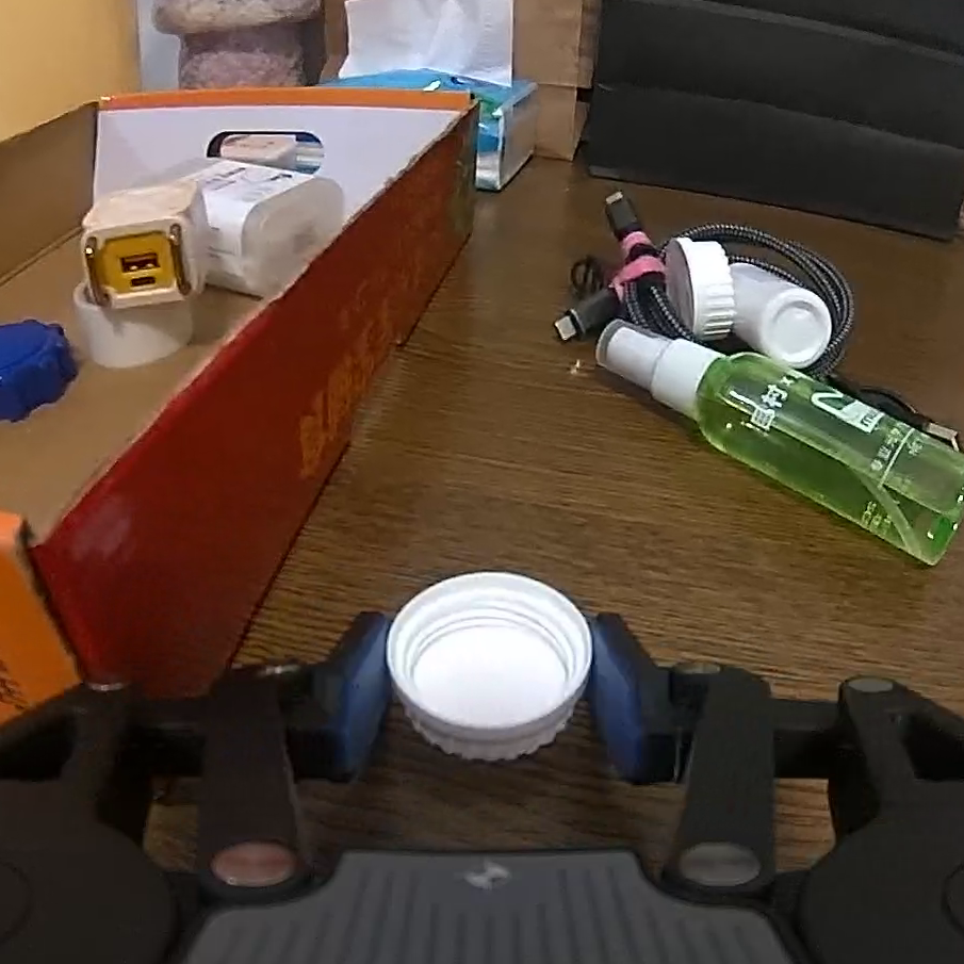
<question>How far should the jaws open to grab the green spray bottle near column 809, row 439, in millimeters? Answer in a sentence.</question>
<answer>Side to side, the width of the green spray bottle near column 809, row 439 is about 31 mm.</answer>
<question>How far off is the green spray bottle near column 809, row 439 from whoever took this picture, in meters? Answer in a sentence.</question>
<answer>The camera is separated from the green spray bottle near column 809, row 439 by 0.206 m.</answer>
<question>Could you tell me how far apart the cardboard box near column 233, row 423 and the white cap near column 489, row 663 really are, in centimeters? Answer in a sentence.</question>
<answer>The distance from the cardboard box near column 233, row 423 to the white cap near column 489, row 663 is 7.0 cm.</answer>
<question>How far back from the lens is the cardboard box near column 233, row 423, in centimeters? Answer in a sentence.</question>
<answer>The cardboard box near column 233, row 423 is at a depth of 15.1 cm.</answer>
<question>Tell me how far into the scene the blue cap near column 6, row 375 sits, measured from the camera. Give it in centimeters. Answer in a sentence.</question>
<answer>The range from the camera to the blue cap near column 6, row 375 is 23.7 cm.</answer>
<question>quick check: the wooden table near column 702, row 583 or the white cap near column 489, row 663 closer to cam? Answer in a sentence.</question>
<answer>Weighing the wooden table near column 702, row 583 against the white cap near column 489, row 663 for camera distance, the nearer is the white cap.</answer>
